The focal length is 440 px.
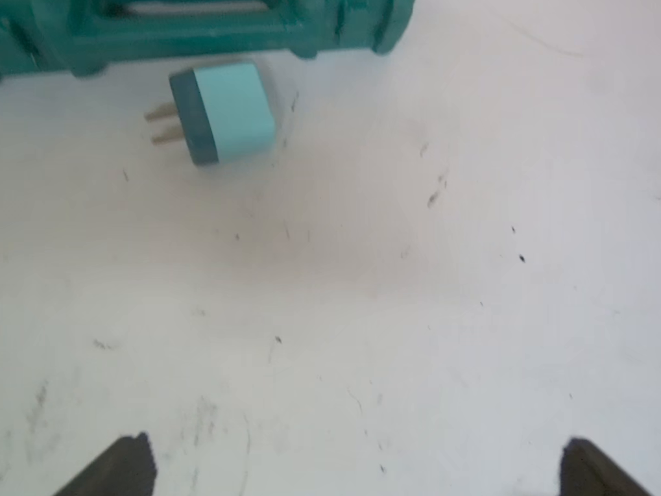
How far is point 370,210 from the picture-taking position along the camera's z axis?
9.54 inches

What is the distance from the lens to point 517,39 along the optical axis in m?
0.28

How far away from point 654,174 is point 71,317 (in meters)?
0.35

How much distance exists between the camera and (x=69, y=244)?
0.22m

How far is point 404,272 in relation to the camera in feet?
0.78

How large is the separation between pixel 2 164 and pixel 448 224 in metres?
0.23

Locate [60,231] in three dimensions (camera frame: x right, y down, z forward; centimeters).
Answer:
(-13.1, -0.9, 22.0)

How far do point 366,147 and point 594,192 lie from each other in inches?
5.87

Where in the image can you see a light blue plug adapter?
[225, 113]

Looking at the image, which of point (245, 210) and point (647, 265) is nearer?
point (245, 210)

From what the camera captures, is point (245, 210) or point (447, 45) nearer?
point (245, 210)

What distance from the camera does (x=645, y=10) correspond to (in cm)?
30.5

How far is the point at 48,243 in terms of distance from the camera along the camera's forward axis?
21.8 cm

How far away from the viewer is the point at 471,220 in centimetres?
24.9

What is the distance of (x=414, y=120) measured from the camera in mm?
257

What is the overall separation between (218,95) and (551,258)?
0.20m

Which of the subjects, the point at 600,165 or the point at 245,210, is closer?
the point at 245,210

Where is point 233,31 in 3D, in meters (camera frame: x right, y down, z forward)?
(-0.049, -0.103, 0.215)
